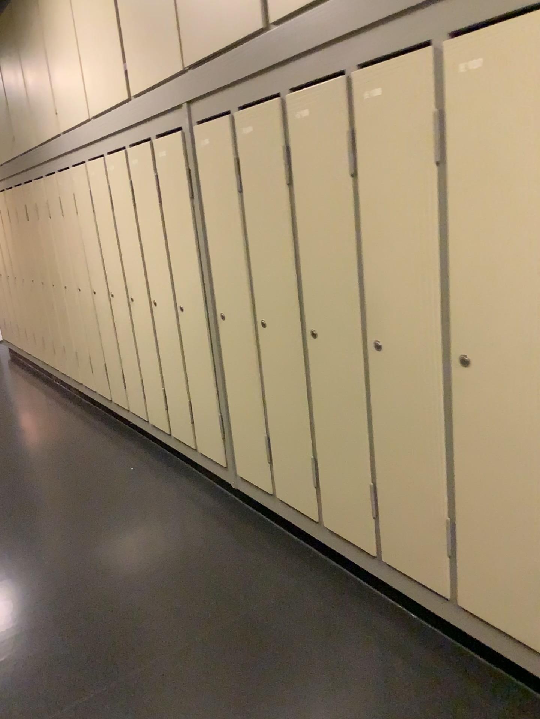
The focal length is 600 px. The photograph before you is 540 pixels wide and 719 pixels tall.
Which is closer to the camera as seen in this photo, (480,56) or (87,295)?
(480,56)

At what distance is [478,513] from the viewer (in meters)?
1.67

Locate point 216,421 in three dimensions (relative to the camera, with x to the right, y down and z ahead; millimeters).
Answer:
(-255, 340, 2910)

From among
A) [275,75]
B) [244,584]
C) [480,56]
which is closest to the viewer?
[480,56]

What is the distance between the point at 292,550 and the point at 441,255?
1.46 m

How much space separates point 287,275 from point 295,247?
0.40ft

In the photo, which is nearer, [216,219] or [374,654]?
[374,654]

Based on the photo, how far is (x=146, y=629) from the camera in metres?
2.10

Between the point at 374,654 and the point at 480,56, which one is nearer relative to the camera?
the point at 480,56

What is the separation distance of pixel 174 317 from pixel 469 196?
1873 mm

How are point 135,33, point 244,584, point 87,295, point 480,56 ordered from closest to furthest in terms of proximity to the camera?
1. point 480,56
2. point 244,584
3. point 135,33
4. point 87,295

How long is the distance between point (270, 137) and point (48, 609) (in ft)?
6.32

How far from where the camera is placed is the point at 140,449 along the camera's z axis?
3.68m

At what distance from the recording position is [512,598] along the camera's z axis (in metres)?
1.64

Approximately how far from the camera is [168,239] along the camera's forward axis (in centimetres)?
292

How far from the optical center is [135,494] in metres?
3.12

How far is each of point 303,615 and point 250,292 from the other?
1.22m

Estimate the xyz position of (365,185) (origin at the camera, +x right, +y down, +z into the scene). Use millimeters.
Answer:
(284, -487, 1746)

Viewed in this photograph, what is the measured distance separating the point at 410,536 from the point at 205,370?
4.35 ft

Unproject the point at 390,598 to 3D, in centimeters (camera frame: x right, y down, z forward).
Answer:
(43, 87, 210)

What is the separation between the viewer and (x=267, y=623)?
206 cm

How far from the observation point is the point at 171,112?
2650 mm

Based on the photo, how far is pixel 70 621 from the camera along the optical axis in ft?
7.15
